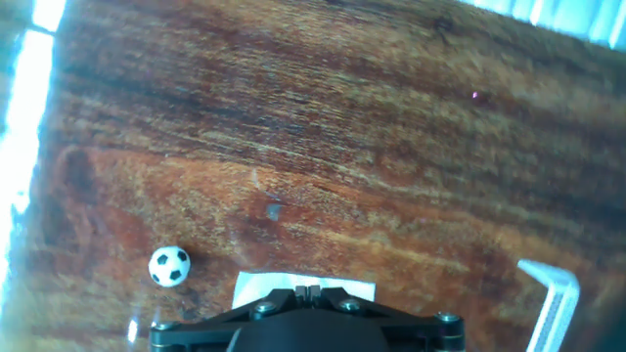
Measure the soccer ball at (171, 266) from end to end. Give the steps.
True size ~ 3.5 cm
Edges: (149, 266), (190, 266)
Size in the image = 190 - 149 = 41 px
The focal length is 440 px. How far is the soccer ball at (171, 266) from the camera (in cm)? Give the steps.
Depth = focal length * true size / size in the image = 440 * 3.5 / 41 = 37.6 cm
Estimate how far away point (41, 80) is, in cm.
39.9
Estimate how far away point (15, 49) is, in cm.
39.5
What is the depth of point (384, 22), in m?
0.405
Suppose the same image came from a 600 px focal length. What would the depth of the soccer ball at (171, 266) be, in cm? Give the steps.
Depth = focal length * true size / size in the image = 600 * 3.5 / 41 = 51.2 cm
